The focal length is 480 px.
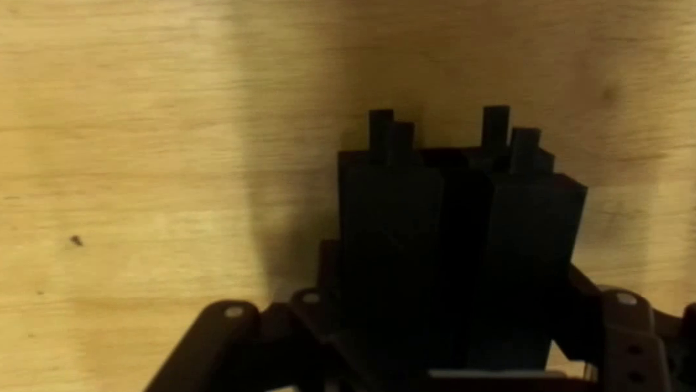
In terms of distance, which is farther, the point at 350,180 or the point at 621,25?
the point at 621,25

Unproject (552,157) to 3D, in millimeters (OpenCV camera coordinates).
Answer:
(58, -11, 136)

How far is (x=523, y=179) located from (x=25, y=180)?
0.168 meters

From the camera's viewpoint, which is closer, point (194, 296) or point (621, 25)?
point (621, 25)

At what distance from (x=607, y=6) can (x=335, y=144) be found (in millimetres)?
101

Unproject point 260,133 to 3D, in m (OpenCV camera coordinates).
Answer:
(-0.031, -0.022, 0.168)

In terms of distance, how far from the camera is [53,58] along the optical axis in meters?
0.159

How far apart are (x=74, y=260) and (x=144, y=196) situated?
3.8cm

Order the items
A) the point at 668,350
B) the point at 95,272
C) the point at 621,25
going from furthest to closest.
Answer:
the point at 95,272 → the point at 621,25 → the point at 668,350

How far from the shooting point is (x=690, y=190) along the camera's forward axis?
0.582 ft

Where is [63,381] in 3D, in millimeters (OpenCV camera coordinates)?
(-117, 77, 196)

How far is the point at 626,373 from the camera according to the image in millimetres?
86

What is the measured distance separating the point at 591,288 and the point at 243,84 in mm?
124

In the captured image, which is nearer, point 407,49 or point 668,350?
point 668,350

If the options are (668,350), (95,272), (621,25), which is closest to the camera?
(668,350)

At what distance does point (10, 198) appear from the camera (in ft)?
0.565

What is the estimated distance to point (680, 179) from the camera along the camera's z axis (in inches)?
6.94

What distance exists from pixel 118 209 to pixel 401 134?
0.110 metres

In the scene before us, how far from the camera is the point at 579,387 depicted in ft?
0.299

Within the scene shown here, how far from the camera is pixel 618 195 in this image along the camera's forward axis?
0.178 metres

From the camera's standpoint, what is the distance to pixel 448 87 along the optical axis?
0.540 feet

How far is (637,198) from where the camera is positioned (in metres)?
0.178
